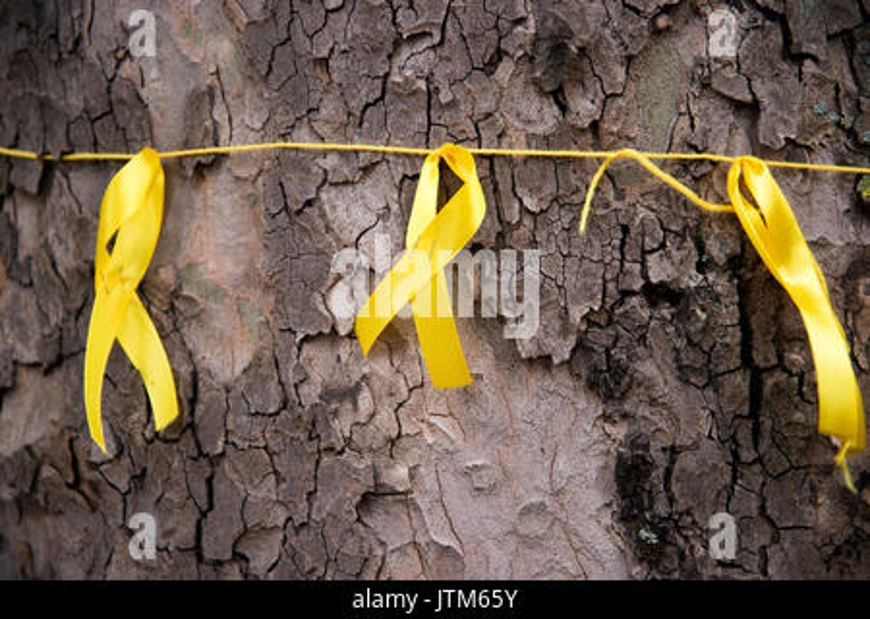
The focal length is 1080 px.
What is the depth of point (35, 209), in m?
0.395
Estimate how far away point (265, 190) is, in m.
0.356
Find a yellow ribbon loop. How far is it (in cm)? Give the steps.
Position in the image: (120, 293)
Opposite edges: (105, 447), (144, 149)
Size in pixels = √((144 − 105)² + (447 − 149)²) = 301 px
True size ≈ 10.0 cm
Depth = focal length × true size / size in pixels = 1080 × 10.0 / 301 = 35.9 cm
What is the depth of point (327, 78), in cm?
35.0
